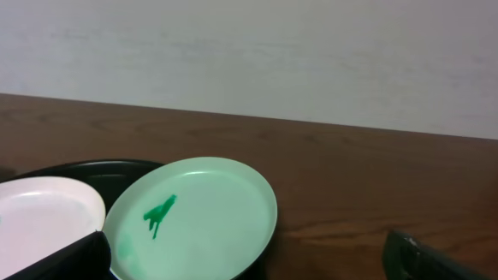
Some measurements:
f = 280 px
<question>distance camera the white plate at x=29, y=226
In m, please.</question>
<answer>0.307 metres.</answer>
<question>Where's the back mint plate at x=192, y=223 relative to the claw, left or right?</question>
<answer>Left.</answer>
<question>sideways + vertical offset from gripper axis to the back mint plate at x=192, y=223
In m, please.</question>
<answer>Left: 0.054 metres, down: 0.127 metres.</answer>
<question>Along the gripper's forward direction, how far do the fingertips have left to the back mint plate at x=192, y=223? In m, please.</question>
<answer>0.174 metres.</answer>
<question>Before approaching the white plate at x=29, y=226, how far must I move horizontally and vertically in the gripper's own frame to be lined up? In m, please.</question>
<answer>Left: 0.237 metres, down: 0.131 metres.</answer>
